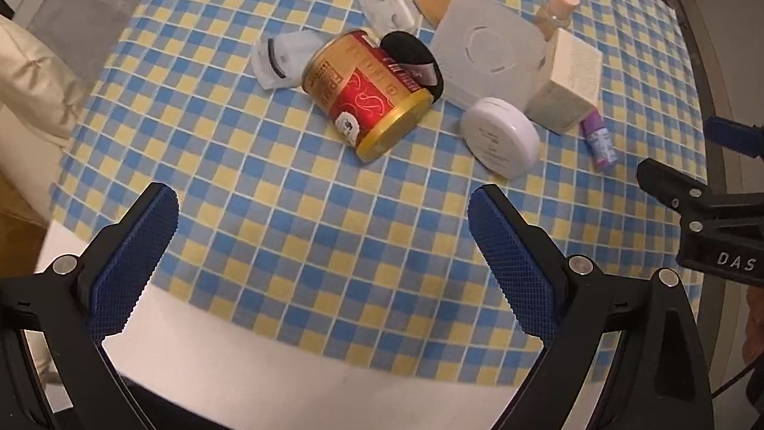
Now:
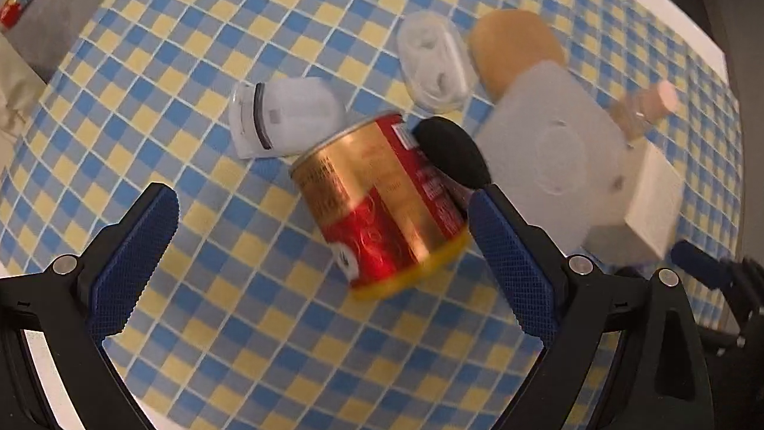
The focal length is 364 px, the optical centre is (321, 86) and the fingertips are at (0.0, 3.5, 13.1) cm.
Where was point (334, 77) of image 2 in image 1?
[320, 31]
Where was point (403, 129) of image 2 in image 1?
[370, 40]
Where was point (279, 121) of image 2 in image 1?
[288, 60]
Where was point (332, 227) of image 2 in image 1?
[335, 103]
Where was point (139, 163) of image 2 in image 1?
[188, 114]
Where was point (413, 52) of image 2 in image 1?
[372, 5]
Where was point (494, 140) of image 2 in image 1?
[435, 44]
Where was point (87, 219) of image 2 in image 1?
[148, 166]
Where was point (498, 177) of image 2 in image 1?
[444, 66]
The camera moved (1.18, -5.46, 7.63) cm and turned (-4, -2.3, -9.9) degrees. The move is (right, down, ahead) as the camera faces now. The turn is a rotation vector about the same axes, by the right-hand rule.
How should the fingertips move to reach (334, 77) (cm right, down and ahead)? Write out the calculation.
Same point in image 1: (320, 31)
Lens distortion: small
Without the rotation = (320, 31) rotated by (4, 2.3, 9.9) degrees = (346, 7)
Shift in y = 7 - 77 = -70 px
Pixels from centre = 7 - 86 = -79 px
Depth = (focal length × move down - pixels from centre × move ahead) / shift = (364 × (-5.46) - (-79) × 7.63) / (-70) = (-1987.44 - (-602.77)) / (-70) = -1384.67 / (-70) = 19.8 cm
Right of the camera = (x - centre x) × depth / focal length = (334 - 321) × 19.8 / 364 = 0.7 cm
Down from the camera = (y - centre y) × depth / focal length = (77 - 86) × 19.8 / 364 = -0.5 cm
Offset = (right, down, depth) - fingertips = (0.7, -0.5, 19.8) - (0.0, 3.5, 13.1) = (0.7, -4.0, 6.7) cm
If I closed now, would that point be between the fingertips? no
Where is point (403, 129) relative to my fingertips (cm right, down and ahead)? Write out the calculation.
Same point in image 1: (370, 40)
Lens distortion: small
Without the rotation = (370, 40) rotated by (4, 2.3, 9.9) degrees = (395, 24)
Shift in y = 24 - 129 = -105 px
Pixels from centre = 24 - 86 = -62 px
Depth = (focal length × move down - pixels from centre × move ahead) / shift = (364 × (-5.46) - (-62) × 7.63) / (-105) = (-1987.44 - (-473.06)) / (-105) = -1514.38 / (-105) = 14.4 cm
Right of the camera ≈ 3.4 cm
Down from the camera ≈ 1.8 cm
Offset = (right, down, depth) - fingertips = (3.4, 1.8, 14.4) - (0.0, 3.5, 13.1) = (3.4, -1.7, 1.3) cm
If I closed now, would that point be between the fingertips? no
